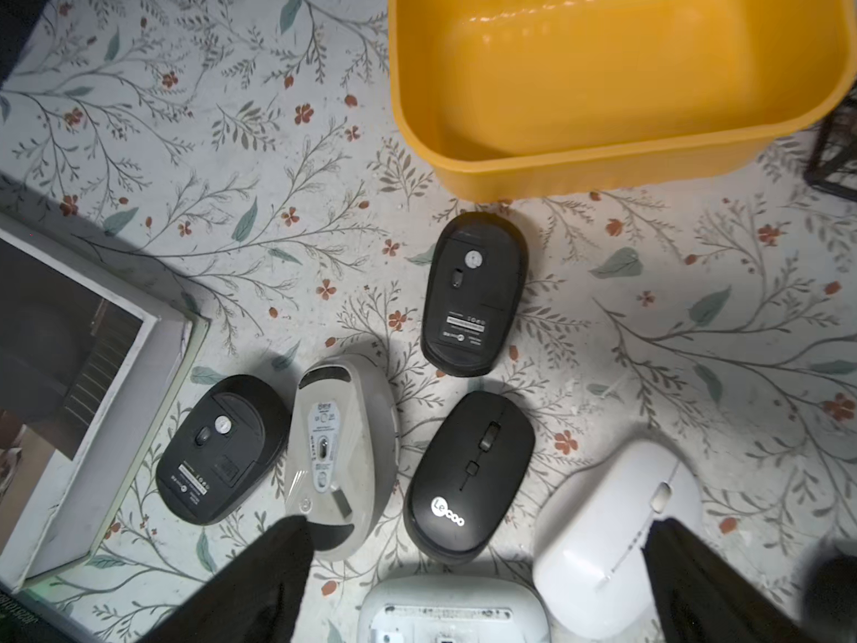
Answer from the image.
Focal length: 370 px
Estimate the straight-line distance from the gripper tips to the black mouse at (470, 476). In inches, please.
About 5.0 in.
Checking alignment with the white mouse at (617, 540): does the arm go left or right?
Right.
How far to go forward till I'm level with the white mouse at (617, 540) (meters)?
About 0.070 m.
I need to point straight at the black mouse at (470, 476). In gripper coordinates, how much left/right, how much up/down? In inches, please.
0.3 in to the left; 3.3 in down.
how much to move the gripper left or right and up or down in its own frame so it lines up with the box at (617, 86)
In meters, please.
0.094 m to the right; 0.112 m up.
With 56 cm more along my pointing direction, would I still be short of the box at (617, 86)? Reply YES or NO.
NO.
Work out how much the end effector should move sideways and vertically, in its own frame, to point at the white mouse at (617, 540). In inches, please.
2.9 in to the right; 4.0 in down.
